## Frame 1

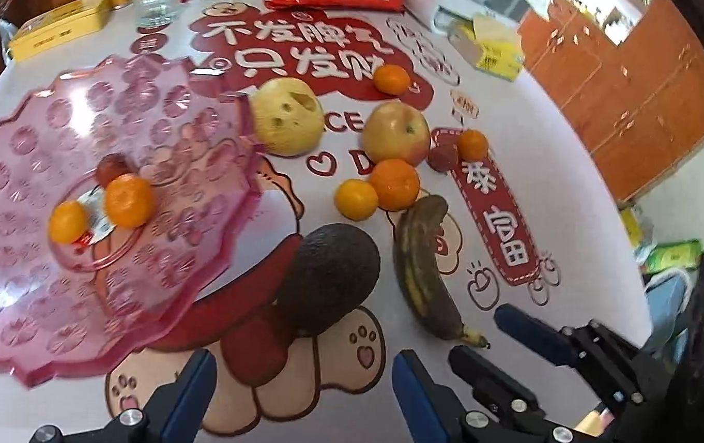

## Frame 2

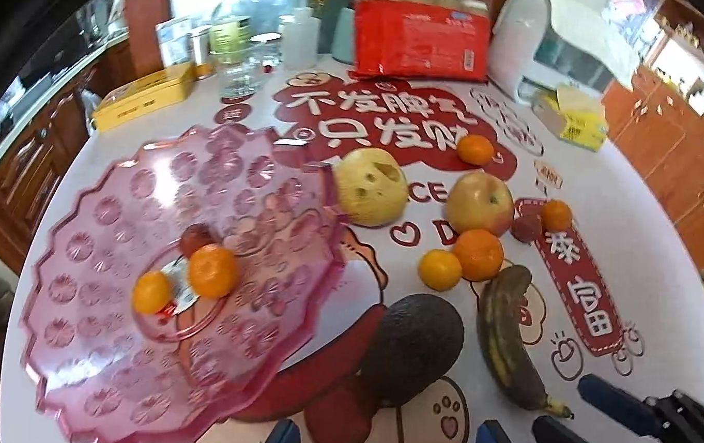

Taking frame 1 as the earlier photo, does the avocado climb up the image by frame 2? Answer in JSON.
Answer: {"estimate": "no"}
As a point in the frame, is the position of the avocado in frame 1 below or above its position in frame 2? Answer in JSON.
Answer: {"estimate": "above"}
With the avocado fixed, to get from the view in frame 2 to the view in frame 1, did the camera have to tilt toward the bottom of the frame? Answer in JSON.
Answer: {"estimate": "yes"}
